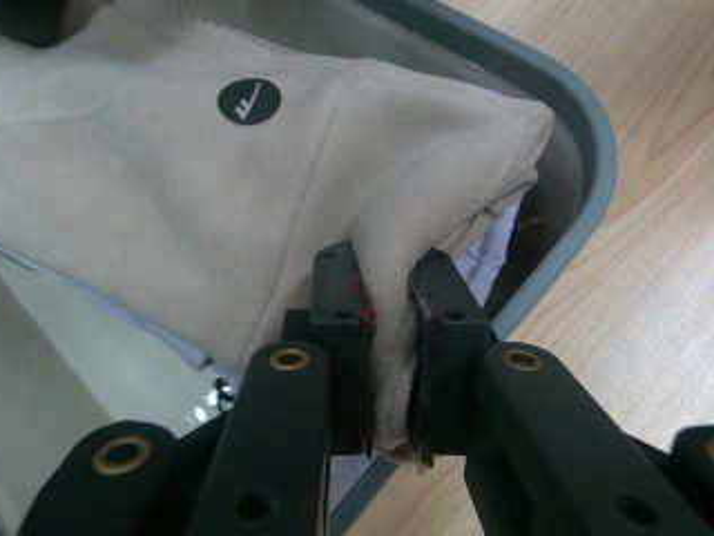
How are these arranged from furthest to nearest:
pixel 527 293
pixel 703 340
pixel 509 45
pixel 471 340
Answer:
pixel 703 340 → pixel 509 45 → pixel 527 293 → pixel 471 340

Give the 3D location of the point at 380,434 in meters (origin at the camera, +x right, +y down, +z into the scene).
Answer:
(0.004, 0.030, 0.087)

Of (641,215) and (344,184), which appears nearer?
(344,184)

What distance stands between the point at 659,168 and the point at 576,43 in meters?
0.074

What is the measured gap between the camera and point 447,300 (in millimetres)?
84

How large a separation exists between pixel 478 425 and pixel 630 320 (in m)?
0.141

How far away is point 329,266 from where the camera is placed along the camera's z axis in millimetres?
98

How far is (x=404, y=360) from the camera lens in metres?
0.089

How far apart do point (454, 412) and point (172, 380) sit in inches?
6.30

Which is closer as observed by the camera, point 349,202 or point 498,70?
point 349,202

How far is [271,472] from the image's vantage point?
0.051 metres

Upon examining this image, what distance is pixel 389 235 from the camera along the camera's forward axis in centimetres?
10.1

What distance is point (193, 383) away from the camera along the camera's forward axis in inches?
8.04

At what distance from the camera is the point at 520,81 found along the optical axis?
13.4 cm

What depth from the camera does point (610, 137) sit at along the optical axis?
121 mm

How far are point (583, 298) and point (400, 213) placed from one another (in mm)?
122

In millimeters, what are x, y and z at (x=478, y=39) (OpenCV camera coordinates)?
(34, -65, 139)
